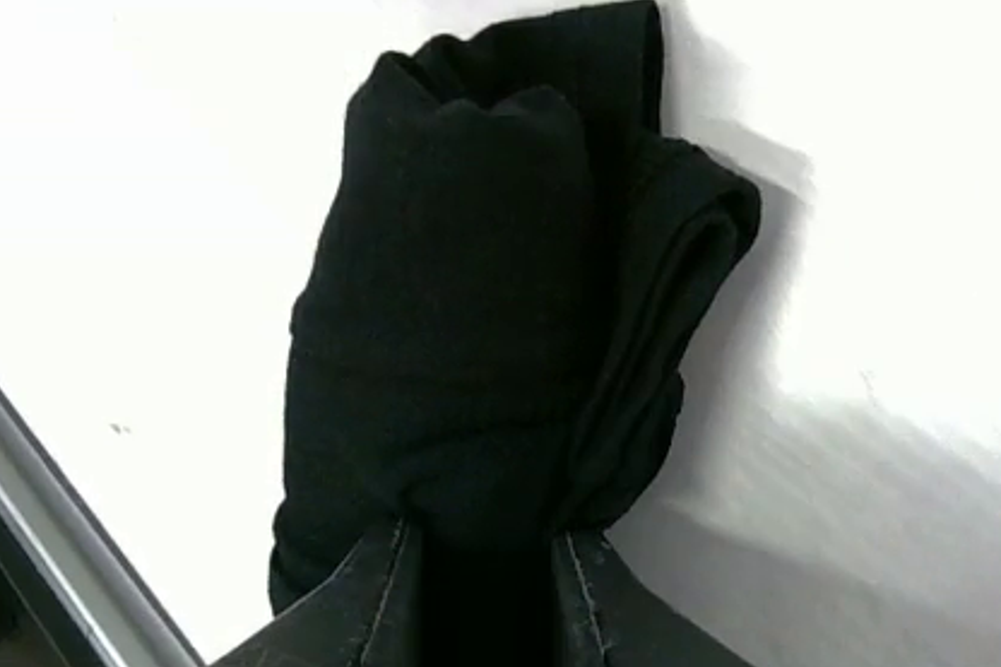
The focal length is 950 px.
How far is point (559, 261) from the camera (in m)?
0.124
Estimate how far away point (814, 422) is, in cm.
13.1
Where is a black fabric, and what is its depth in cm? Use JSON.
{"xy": [528, 251], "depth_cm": 12.4}
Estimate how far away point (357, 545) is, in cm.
12.7
